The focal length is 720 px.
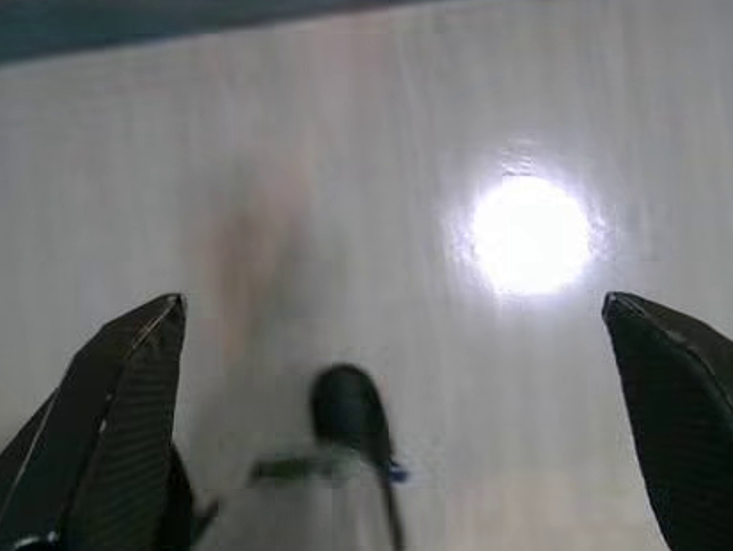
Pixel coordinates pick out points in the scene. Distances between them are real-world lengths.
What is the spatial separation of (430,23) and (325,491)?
461mm

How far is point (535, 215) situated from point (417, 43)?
187mm

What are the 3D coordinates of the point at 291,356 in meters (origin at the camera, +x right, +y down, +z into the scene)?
(-0.067, 0.071, 0.645)

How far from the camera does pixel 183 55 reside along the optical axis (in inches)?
25.38

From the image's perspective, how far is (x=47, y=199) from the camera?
0.652 metres

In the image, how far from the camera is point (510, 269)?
64.7 cm

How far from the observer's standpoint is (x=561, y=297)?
0.649 m

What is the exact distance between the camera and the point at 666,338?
0.098m

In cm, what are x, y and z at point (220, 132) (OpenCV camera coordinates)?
(-13.3, -13.1, 64.6)

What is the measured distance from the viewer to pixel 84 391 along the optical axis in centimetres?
8.4

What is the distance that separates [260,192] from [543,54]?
28.4 centimetres

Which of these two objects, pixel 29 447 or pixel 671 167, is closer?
pixel 29 447

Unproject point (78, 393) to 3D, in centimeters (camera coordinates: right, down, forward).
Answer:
(-3.4, 1.4, 8.4)

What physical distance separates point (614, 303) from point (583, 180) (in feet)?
1.792

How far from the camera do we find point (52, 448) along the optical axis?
0.077 meters

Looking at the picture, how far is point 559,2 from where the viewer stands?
2.093ft

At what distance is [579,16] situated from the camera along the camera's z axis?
63.9cm

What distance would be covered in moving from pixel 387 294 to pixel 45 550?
1.913 ft

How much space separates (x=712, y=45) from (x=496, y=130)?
0.207m
